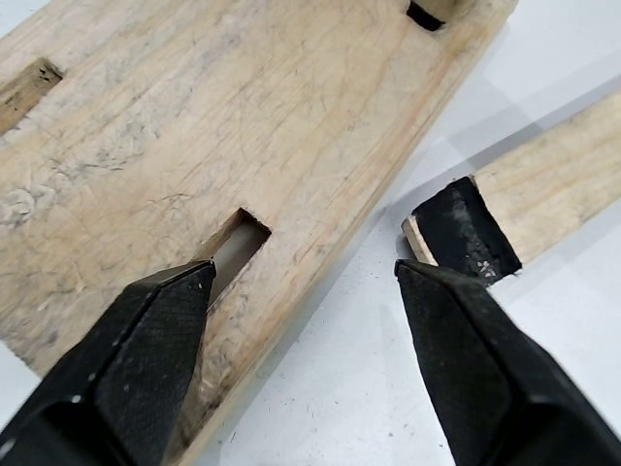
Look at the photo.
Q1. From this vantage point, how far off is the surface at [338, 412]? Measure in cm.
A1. ~10.6 cm

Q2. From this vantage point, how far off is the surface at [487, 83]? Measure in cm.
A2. ~14.0 cm

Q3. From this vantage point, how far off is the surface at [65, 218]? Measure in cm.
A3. ~9.5 cm

